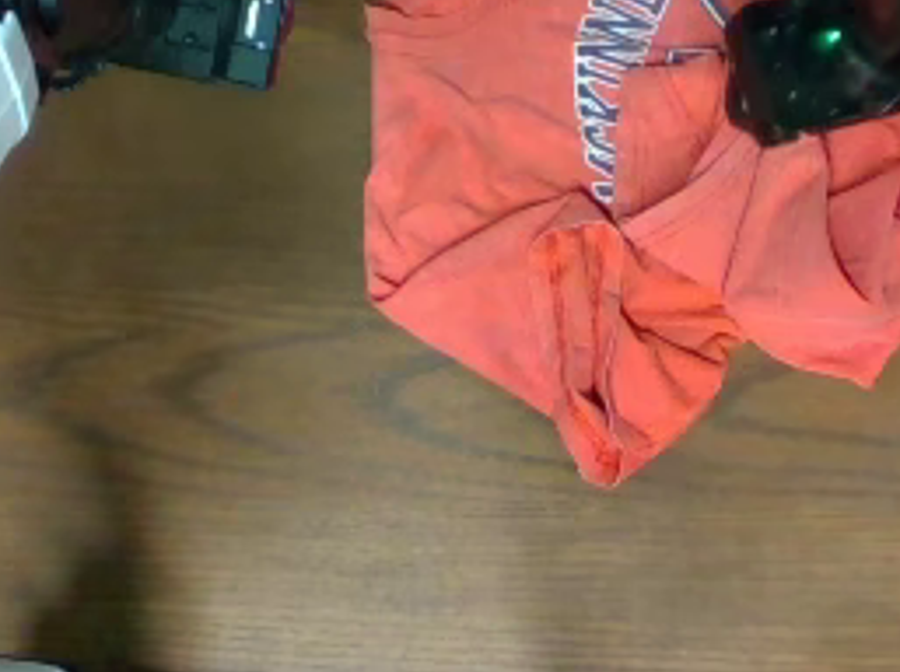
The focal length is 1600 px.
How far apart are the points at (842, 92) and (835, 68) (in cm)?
1.7
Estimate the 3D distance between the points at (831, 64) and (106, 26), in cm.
32.5
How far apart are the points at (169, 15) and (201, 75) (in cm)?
3.1
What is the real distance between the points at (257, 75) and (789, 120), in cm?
24.7
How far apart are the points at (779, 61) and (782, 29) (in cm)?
1.6
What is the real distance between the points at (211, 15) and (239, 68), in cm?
3.1
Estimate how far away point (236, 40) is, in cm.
73.4
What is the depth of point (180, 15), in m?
0.718
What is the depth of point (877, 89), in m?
0.730
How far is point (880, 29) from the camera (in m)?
0.689
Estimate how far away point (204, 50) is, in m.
0.716
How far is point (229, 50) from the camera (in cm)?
73.5
